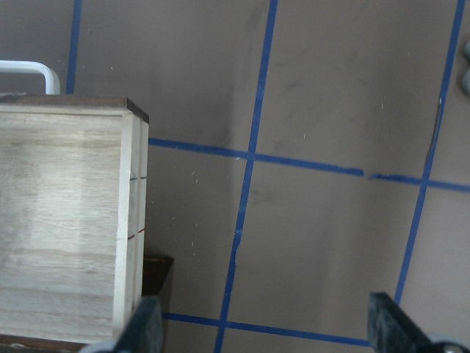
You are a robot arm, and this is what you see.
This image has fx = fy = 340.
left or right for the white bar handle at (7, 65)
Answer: left
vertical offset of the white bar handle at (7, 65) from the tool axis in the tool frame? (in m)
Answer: up 0.142 metres
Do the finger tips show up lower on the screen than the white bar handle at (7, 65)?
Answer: yes
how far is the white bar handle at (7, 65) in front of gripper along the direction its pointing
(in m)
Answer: 0.157 metres
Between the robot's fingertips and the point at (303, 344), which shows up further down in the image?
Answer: the point at (303, 344)
